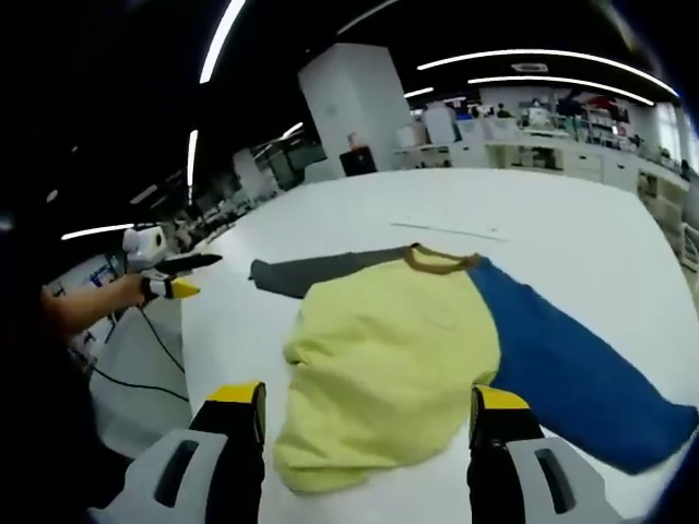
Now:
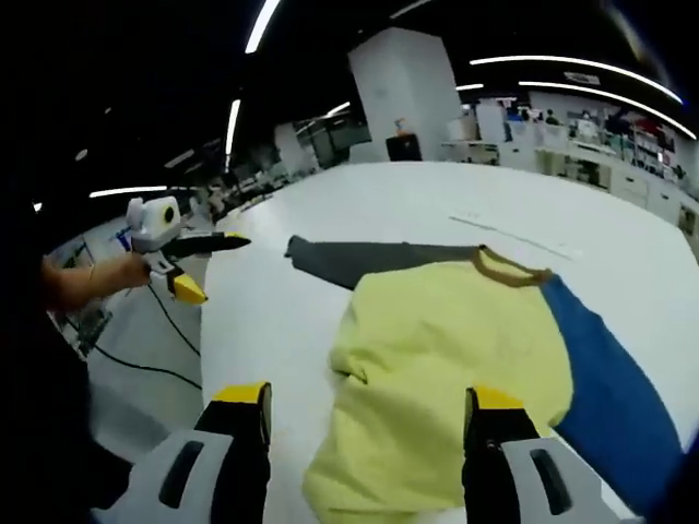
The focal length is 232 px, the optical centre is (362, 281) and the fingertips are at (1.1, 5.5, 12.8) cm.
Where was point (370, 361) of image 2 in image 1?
[314, 350]
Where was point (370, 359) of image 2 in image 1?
[314, 349]
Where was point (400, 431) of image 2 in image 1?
[342, 402]
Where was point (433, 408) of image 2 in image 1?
[369, 382]
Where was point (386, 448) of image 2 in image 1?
[331, 416]
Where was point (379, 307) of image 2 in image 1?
[323, 309]
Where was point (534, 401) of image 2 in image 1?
[461, 367]
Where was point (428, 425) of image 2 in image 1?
[367, 395]
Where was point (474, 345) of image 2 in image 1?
[405, 329]
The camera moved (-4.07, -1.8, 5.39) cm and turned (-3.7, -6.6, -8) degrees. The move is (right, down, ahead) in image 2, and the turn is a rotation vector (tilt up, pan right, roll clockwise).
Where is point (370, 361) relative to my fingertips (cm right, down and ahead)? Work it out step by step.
In image 1: (314, 350)
Lens distortion: too large to triangulate
Depth ≈ 19.4 cm
Right of the camera ≈ 0.7 cm
Down from the camera ≈ 7.0 cm
Offset = (right, down, depth) - fingertips = (0.7, 7.0, 19.4) - (1.1, 5.5, 12.8) = (-0.4, 1.5, 6.6) cm
Is that point where the fingertips would close? no
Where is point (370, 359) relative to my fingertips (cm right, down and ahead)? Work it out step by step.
In image 1: (314, 349)
Lens distortion: too large to triangulate
Depth ≈ 19.6 cm
Right of the camera ≈ 0.8 cm
Down from the camera ≈ 6.9 cm
Offset = (right, down, depth) - fingertips = (0.8, 6.9, 19.6) - (1.1, 5.5, 12.8) = (-0.3, 1.4, 6.8) cm
Is that point where the fingertips would close? no
